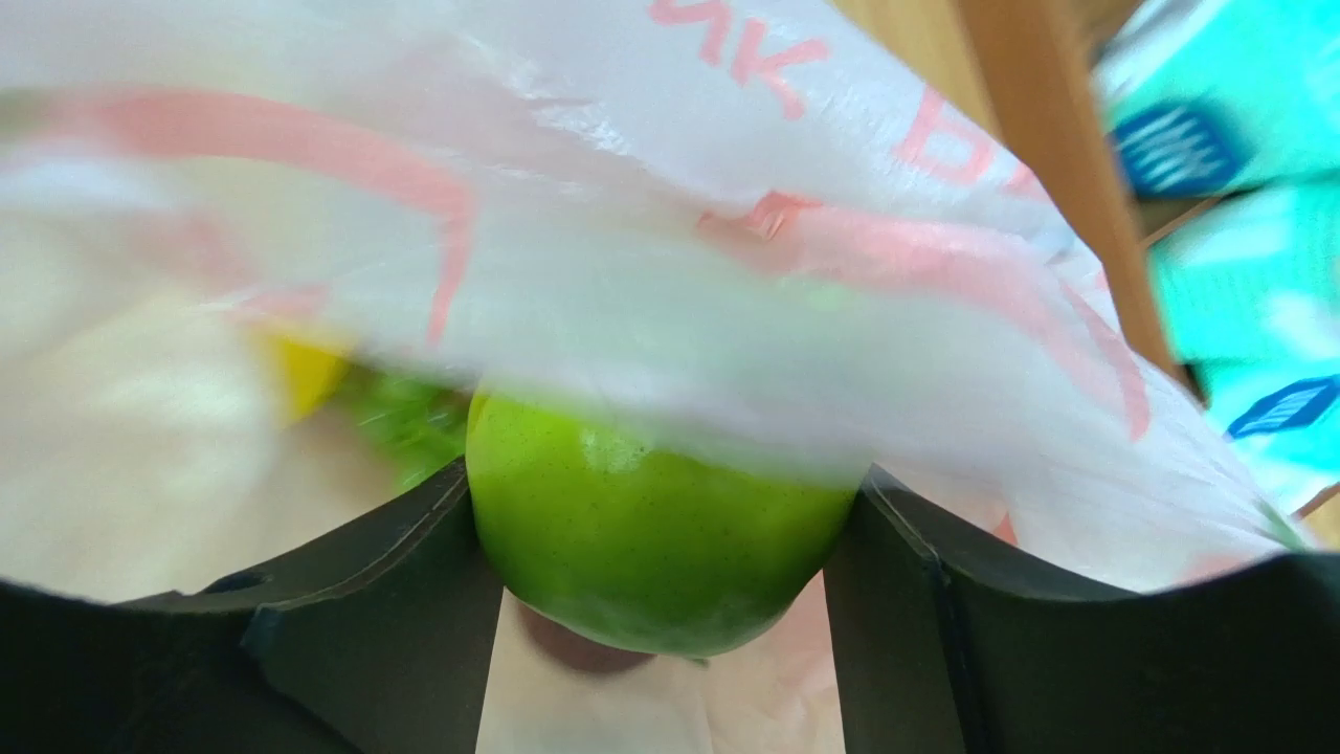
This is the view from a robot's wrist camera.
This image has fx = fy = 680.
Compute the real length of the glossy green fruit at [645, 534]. 5.5 centimetres
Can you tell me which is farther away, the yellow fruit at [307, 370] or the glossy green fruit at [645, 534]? the yellow fruit
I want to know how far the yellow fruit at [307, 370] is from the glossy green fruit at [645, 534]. 19.4 centimetres
